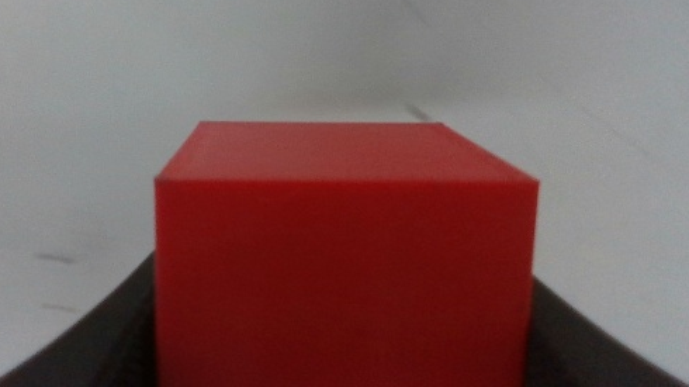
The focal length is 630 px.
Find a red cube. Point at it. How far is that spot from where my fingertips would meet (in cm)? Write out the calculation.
Where the fingertips would meet: at (318, 308), depth ≈ 11.9 cm
Red cube: at (342, 276), depth ≈ 8.8 cm
Ahead = object depth − fingertip depth = 8.8 − 11.9 = -3.1 cm
Right of the fingertips ≈ 0.1 cm
Down from the fingertips ≈ -1.3 cm
Distance = √(ahead² + right² + down²) = √((-3.1)² + 0.1² + (-1.3)²) = 3.4 cm
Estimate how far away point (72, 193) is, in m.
0.174
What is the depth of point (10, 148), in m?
0.170
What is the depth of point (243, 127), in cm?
14.6
